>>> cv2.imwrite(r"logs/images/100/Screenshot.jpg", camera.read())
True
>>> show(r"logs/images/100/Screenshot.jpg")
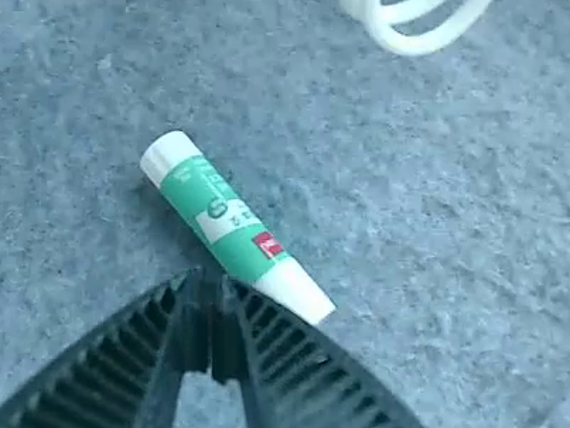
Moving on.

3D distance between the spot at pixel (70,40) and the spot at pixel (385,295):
0.16 m.
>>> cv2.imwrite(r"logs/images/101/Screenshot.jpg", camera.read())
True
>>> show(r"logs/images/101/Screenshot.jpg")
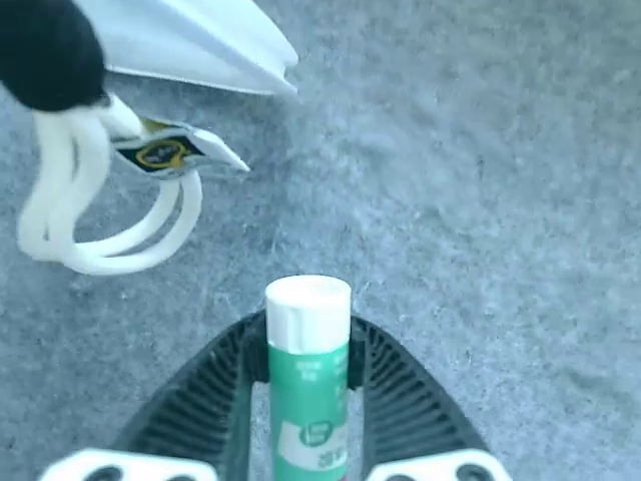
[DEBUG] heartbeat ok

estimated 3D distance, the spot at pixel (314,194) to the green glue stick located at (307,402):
0.14 m.
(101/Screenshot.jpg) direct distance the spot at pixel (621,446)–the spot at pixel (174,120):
0.28 m.
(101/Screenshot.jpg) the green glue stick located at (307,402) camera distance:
0.11 m.
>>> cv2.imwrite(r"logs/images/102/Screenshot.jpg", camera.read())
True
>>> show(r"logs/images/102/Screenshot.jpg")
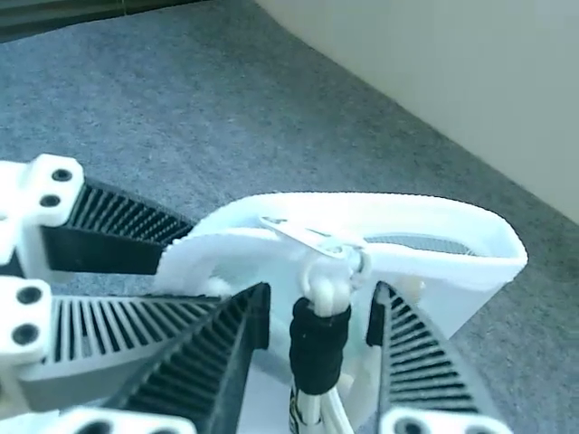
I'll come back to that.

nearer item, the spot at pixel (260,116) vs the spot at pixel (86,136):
The spot at pixel (86,136).
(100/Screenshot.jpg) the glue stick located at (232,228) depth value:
0.21 m.
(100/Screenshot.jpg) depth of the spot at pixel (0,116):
0.23 m.
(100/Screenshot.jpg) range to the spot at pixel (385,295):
0.23 m.
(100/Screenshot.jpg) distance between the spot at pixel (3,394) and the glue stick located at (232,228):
0.09 m.
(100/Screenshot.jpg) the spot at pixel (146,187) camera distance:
0.23 m.
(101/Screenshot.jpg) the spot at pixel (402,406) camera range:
0.09 m.
